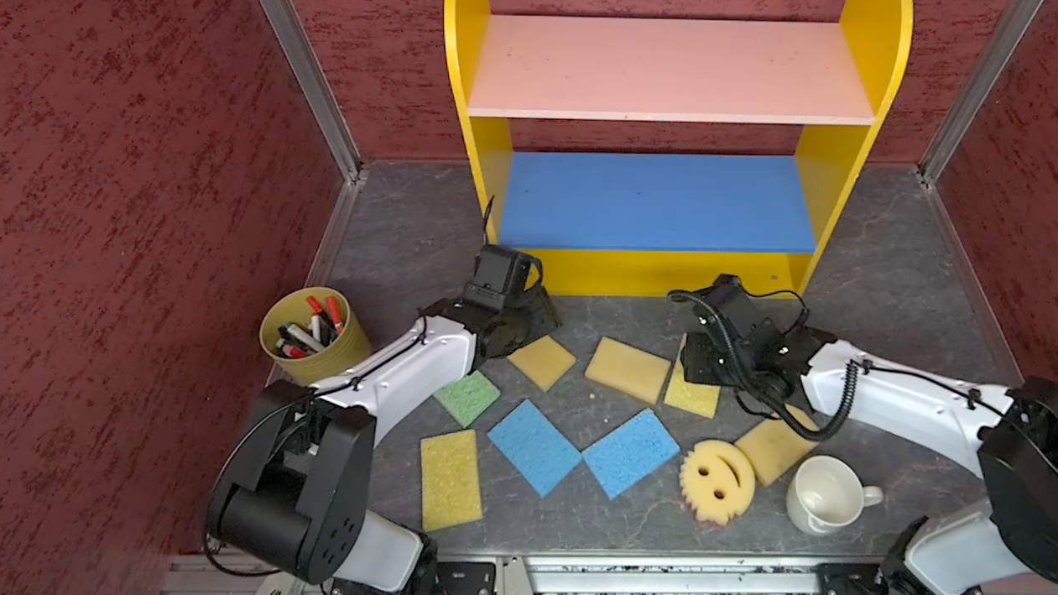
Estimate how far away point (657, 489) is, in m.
0.838
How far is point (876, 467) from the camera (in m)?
0.865
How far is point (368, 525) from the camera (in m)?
0.548
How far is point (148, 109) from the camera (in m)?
0.731
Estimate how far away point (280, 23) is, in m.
0.998
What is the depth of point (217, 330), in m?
0.858
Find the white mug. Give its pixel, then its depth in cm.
(826, 495), 82.8 cm
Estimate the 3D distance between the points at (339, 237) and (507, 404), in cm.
49.5
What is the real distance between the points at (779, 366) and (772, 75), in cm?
37.6
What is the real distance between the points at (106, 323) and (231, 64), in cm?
40.6
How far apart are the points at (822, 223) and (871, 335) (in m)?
0.248
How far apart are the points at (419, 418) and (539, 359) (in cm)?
19.4
